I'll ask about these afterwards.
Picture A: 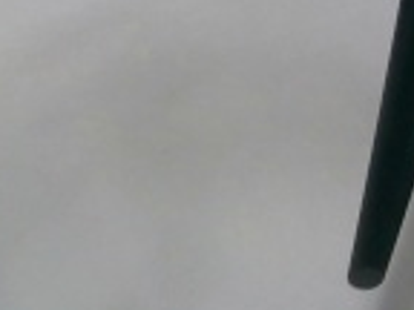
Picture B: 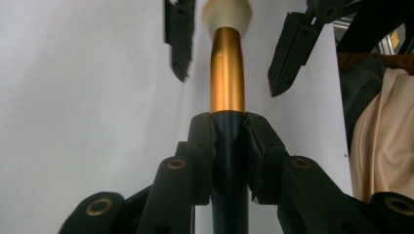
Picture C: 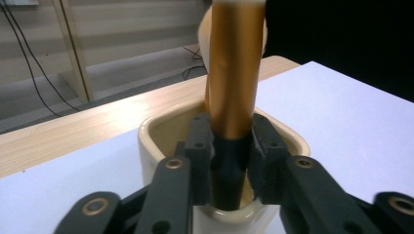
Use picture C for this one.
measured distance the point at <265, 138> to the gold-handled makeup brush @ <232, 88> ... 2.3 cm.
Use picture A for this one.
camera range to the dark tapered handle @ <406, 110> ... 14.6 cm.
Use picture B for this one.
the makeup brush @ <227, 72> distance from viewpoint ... 8.9 cm.
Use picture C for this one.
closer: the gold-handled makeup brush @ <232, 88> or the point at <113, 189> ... The gold-handled makeup brush @ <232, 88>.
